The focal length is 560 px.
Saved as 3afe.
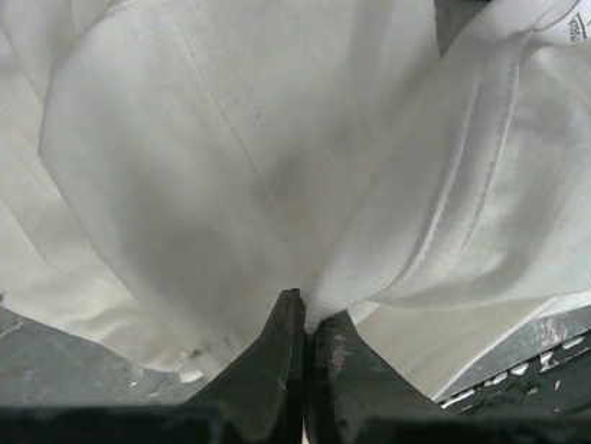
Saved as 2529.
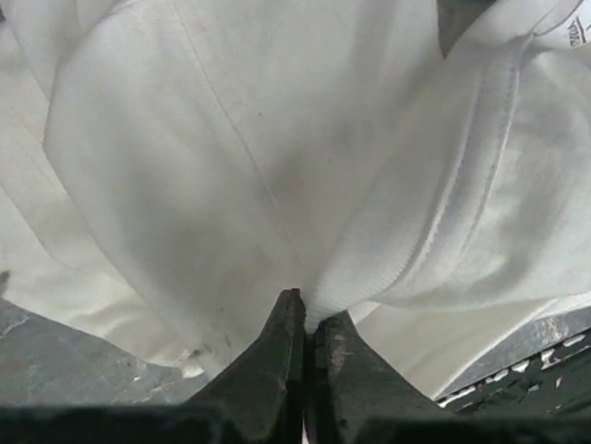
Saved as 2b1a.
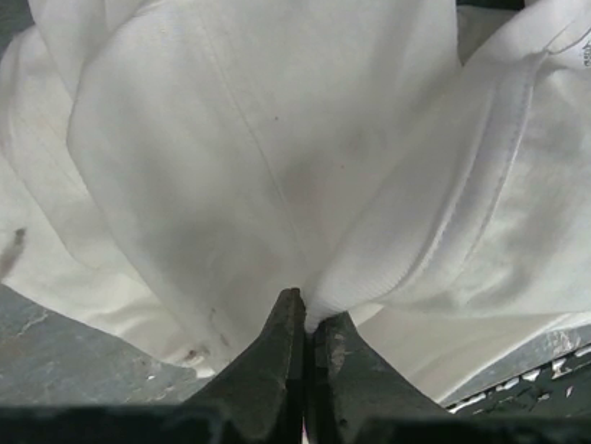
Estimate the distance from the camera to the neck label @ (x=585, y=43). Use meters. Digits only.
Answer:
0.186
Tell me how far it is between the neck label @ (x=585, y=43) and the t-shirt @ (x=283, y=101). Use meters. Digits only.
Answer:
0.109
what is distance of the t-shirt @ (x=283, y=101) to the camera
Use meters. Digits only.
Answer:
0.159
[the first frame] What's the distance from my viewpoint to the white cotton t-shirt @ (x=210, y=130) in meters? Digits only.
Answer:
0.156
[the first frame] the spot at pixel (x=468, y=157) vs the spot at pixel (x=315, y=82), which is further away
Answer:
spot at pixel (x=315, y=82)
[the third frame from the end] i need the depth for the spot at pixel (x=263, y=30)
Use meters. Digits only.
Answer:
0.151
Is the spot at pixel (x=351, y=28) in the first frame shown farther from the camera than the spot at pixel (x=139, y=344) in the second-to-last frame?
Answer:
nope
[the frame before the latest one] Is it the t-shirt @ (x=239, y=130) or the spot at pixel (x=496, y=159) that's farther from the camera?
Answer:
t-shirt @ (x=239, y=130)
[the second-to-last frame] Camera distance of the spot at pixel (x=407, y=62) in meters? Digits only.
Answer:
0.158
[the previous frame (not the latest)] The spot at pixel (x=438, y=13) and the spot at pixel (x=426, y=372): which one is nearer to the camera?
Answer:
spot at pixel (x=426, y=372)
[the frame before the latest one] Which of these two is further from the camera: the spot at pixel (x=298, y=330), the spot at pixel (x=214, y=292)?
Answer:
spot at pixel (x=214, y=292)
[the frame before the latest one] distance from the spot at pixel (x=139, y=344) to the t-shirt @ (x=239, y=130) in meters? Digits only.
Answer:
0.100
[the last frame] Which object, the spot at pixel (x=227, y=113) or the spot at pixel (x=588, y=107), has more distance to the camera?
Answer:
spot at pixel (x=227, y=113)
